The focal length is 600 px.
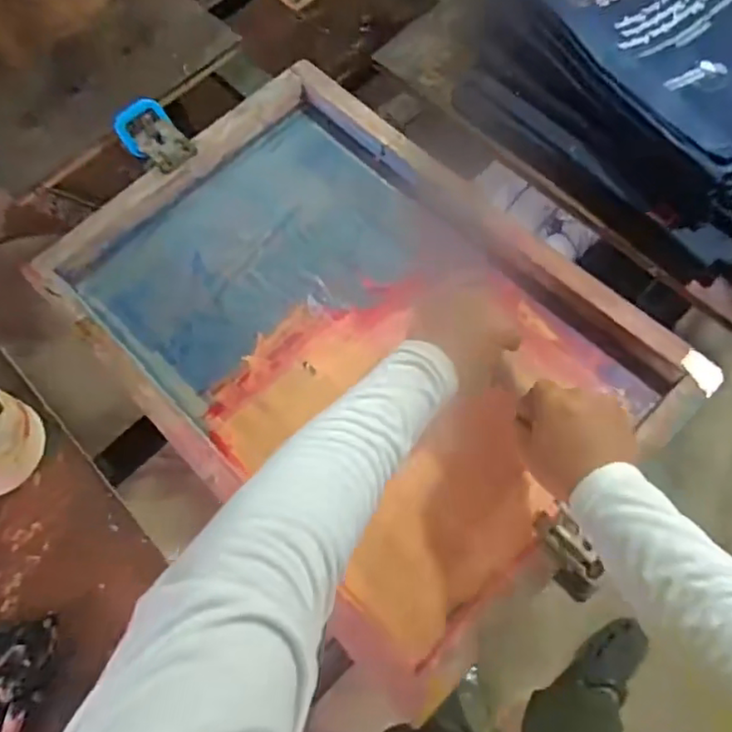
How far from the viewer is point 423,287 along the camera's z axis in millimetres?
706

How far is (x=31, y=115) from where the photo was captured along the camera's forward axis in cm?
89.2

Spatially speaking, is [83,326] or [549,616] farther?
[549,616]

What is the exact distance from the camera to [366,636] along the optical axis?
0.56 meters

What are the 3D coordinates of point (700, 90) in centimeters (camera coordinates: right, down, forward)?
(38.7, -31.8, 68.3)

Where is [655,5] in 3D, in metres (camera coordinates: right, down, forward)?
(0.379, -0.473, 0.777)

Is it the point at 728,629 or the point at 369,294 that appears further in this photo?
the point at 369,294

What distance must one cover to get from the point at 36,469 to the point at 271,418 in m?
0.27

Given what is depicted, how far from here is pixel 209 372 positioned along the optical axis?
2.273 feet

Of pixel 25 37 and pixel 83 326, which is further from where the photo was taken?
pixel 25 37

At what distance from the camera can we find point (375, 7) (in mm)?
1255

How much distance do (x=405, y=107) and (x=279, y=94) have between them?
178mm

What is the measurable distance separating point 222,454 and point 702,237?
0.58 meters

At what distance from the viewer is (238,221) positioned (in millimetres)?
753

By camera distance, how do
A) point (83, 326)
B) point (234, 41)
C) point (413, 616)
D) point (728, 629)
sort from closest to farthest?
point (728, 629) → point (413, 616) → point (83, 326) → point (234, 41)

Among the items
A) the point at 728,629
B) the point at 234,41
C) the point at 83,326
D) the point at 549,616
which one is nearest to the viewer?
the point at 728,629

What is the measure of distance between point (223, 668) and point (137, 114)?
768 mm

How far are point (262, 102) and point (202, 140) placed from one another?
0.10 metres

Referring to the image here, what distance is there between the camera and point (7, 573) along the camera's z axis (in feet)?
2.06

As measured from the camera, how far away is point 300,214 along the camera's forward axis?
75.5cm

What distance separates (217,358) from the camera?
70.1 centimetres

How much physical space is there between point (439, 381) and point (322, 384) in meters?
0.19

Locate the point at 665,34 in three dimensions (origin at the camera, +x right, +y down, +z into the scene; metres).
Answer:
(0.378, -0.419, 0.749)
